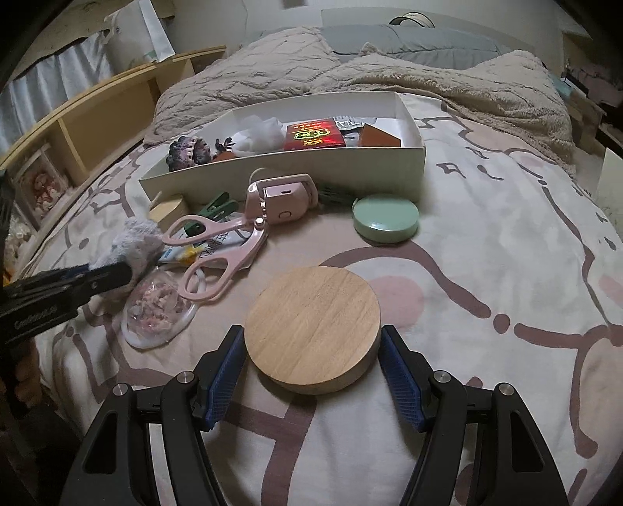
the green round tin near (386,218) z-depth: 16.2 cm
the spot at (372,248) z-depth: 15.9 cm
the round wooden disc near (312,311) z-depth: 10.9 cm
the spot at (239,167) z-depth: 18.8 cm
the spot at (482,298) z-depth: 11.9 cm
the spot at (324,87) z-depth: 48.4 cm
